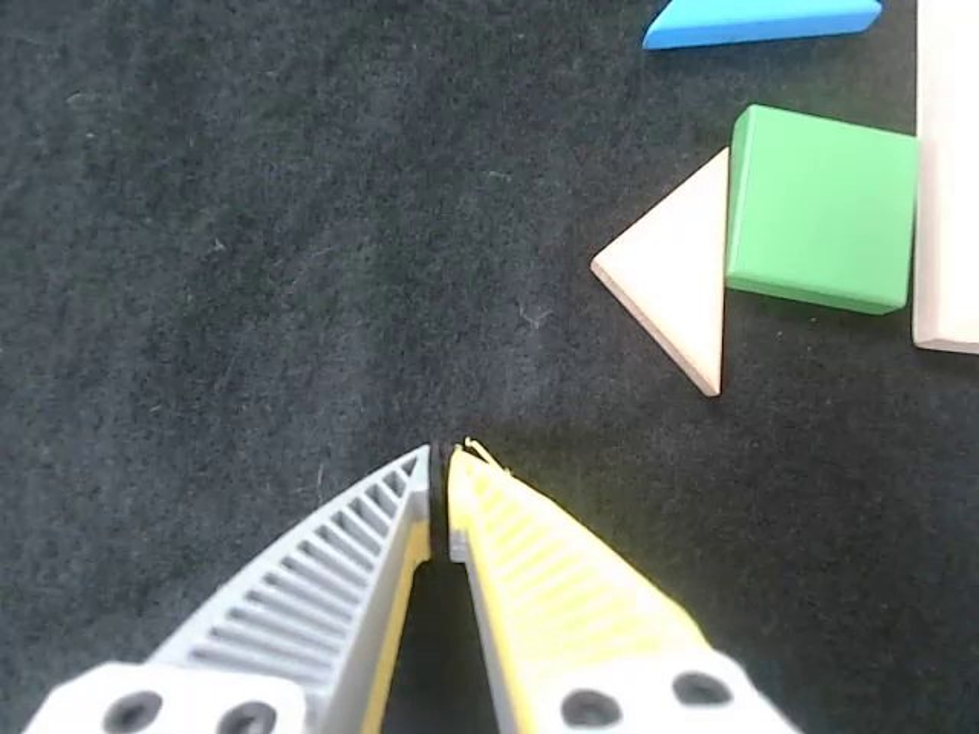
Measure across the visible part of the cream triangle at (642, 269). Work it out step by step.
Actual size ≈ 2.6 cm
Opposite edges: (591, 268), (722, 272)
Size in pixels = sqrt((722 - 591)^2 + (272 - 268)^2) = 131 px
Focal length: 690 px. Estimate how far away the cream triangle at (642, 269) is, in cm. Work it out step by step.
Depth = focal length * actual size / size in pixels = 690 * 2.6 / 131 = 13.7 cm
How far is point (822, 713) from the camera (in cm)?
13.3
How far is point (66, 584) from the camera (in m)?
0.134
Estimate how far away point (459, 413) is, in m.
0.138
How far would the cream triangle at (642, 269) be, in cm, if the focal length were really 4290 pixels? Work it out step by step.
Depth = focal length * actual size / size in pixels = 4290 * 2.6 / 131 = 85.1 cm
